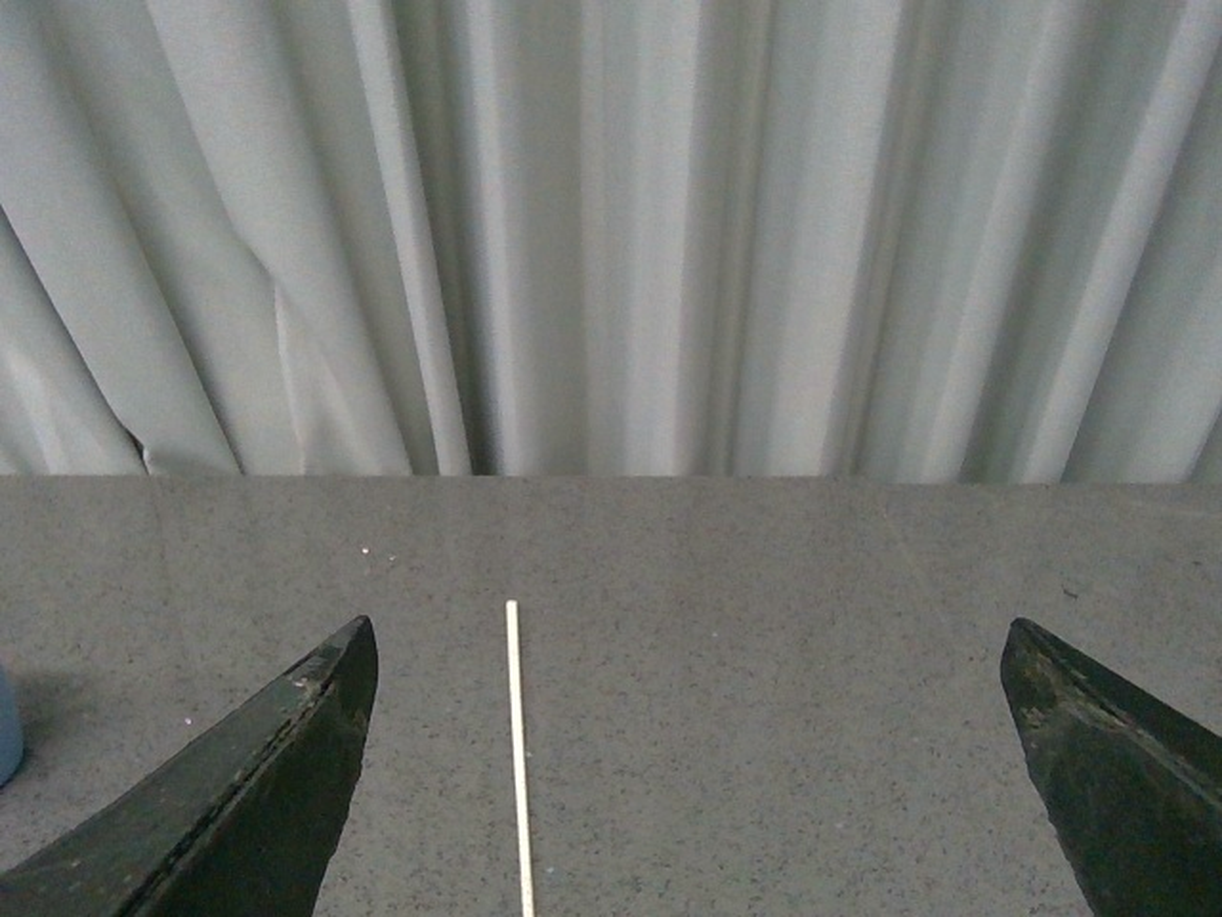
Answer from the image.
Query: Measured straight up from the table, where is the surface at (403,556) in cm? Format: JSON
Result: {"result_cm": 0.0}
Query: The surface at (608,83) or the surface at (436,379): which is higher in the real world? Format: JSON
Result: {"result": "surface at (608,83)"}
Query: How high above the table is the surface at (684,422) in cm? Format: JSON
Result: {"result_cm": 4.5}
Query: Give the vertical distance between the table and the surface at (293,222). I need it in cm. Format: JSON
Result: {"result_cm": 23.1}
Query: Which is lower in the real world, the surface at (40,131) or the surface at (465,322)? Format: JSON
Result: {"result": "surface at (465,322)"}
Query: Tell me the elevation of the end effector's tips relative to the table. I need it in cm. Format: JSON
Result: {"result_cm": 28.7}
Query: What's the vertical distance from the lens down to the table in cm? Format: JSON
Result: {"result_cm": 35.7}
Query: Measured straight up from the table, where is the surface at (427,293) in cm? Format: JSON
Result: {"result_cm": 17.0}
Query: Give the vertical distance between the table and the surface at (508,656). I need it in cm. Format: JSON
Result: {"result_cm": 0.0}
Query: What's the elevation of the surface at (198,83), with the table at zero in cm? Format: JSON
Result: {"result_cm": 32.3}
